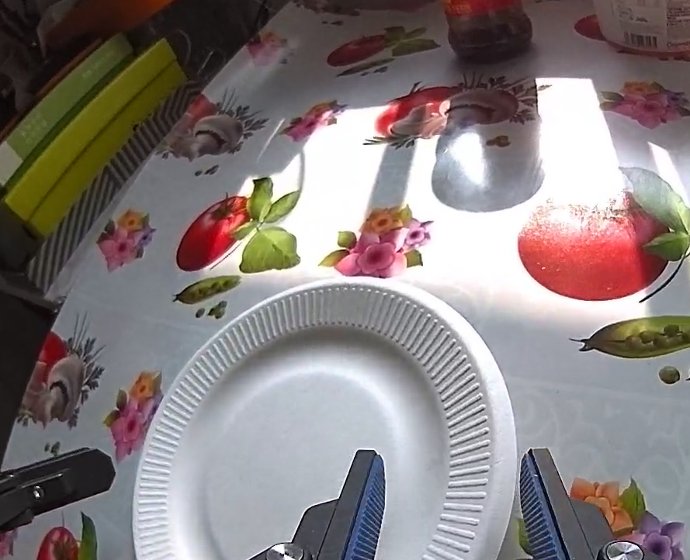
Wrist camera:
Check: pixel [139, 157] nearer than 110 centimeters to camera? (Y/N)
Y.
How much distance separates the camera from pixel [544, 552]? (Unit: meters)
0.077
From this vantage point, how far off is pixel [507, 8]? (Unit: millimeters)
295
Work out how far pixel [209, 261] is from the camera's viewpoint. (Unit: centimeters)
30.8
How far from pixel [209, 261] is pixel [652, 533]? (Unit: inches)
11.2
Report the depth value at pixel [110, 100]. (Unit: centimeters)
48.9
